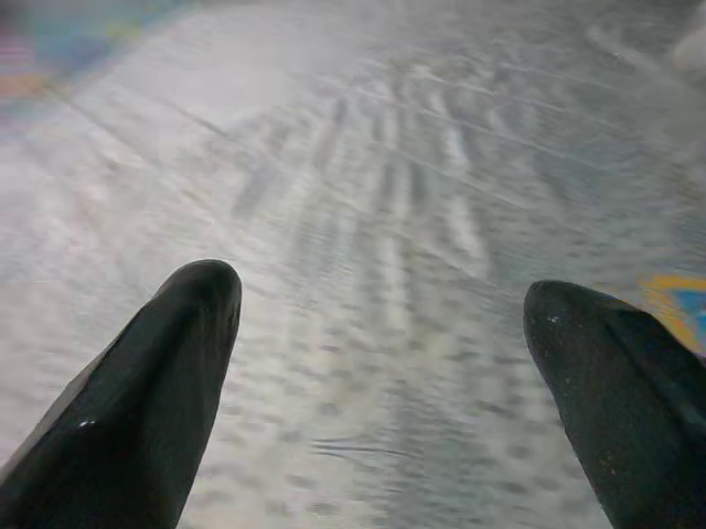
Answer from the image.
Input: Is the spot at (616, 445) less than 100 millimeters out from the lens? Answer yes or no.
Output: yes
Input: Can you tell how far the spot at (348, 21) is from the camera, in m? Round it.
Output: 0.94
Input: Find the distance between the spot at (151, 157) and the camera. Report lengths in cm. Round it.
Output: 56
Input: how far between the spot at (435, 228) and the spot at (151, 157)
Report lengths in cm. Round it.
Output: 38
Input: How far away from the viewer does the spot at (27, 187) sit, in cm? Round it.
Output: 54
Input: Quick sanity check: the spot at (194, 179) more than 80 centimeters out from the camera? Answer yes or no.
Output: no
